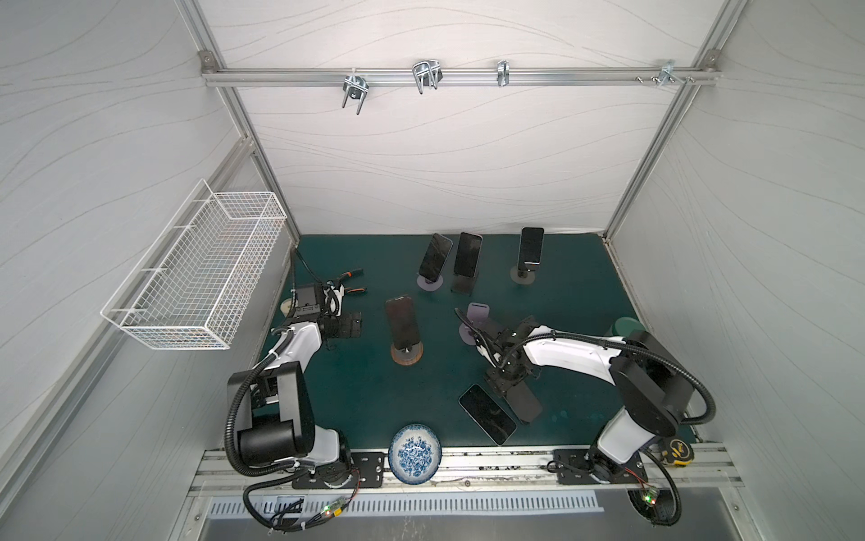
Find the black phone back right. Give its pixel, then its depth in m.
(530, 249), 1.020 m
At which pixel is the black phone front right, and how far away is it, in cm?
(474, 399), 84.9 cm
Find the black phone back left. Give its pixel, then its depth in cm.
(439, 249), 101.3 cm
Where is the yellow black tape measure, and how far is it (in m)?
(679, 452), 0.751 m
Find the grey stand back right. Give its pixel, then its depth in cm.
(521, 277), 112.9 cm
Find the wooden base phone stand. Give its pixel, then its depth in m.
(410, 356), 0.930 m
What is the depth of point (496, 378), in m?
0.795
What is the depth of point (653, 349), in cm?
49.0
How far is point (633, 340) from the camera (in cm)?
50.0
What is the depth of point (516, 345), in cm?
62.6
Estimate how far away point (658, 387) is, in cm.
46.4
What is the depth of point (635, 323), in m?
0.883
